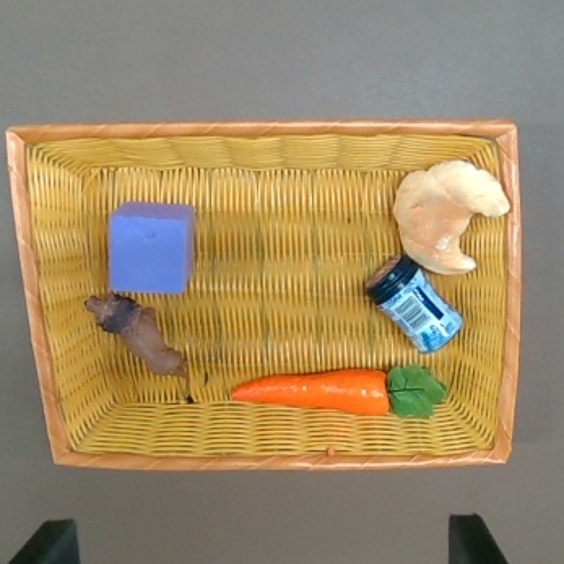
(1) How far is the purple cube @ (150, 236) away from the small can @ (399, 286)?
[A] 24.4 inches
[B] 4.6 inches
[C] 8.1 inches
[D] 14.0 inches
Solution: C
(2) how wide would u say the small can is
[A] 1.6 inches
[B] 0.6 inches
[C] 2.7 inches
[D] 1.0 inches
Solution: A
(3) Is the yellow basket's width bigger than 8.2 inches?
[A] No
[B] Yes
Solution: B
(4) How long is the small can from one end to the other?
[A] 1.6 inches
[B] 0.4 inches
[C] 3.2 inches
[D] 0.8 inches
Solution: C
(5) How broad is the purple cube?
[A] 4.2 inches
[B] 2.6 inches
Solution: B
